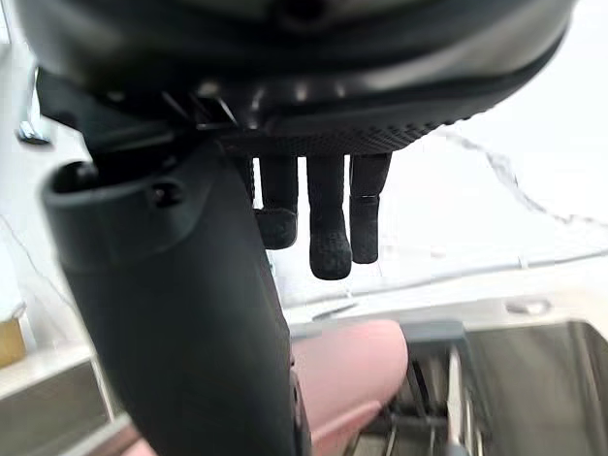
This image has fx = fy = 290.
### How far away does the plate at (351,371) sit from the point where this was shot?
186 millimetres

### How far away does pixel (602,98) sit from the point where this was shot?
263 millimetres

### How far away does pixel (439,220) sit from the point where this was shot?
339 millimetres

### How far away does pixel (229,220) sit from the point where this was shot?
55 millimetres

### How far away does pixel (135,442) sit from the point where this was shot?
235 millimetres

### How far away does pixel (157,366) sit from the point where this was shot?
50 millimetres

### Tell which is farther away: pixel (364,331) or pixel (335,380).
pixel (364,331)

### So how far is pixel (364,331) from the plate at (351,371)?
32 millimetres

